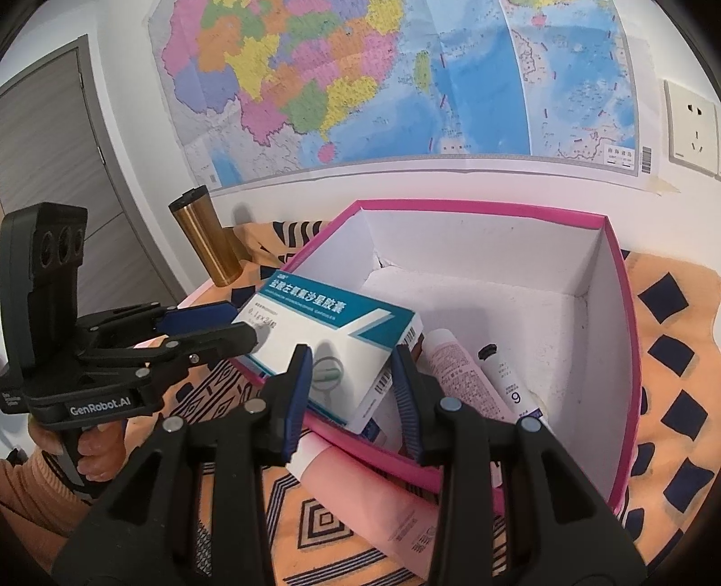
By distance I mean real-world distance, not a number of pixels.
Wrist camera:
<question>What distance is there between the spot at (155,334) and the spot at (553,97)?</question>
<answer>39.8cm</answer>
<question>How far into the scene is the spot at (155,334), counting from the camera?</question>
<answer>16.0cm</answer>
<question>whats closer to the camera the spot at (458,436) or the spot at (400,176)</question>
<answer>The spot at (458,436)</answer>
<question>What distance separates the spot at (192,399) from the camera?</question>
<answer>29.3cm</answer>
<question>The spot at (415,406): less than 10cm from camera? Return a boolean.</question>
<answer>True</answer>
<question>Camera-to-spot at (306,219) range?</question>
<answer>49.0cm</answer>
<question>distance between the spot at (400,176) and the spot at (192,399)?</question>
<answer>39.4cm</answer>
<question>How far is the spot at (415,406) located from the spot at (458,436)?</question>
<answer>1.9cm</answer>
